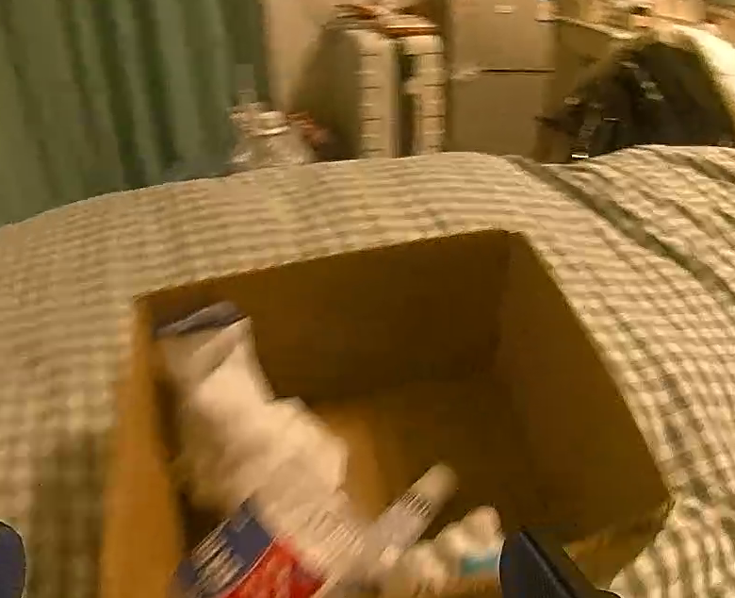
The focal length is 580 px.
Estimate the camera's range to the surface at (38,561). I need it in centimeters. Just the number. 25.8
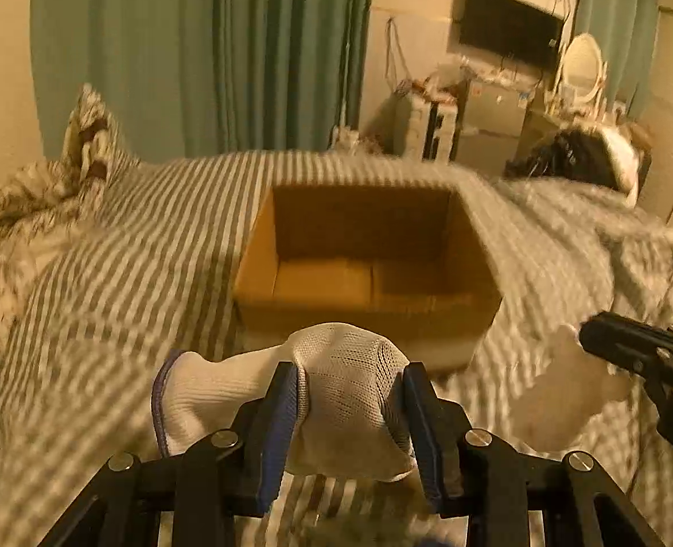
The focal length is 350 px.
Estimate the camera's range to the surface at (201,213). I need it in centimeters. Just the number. 52.0
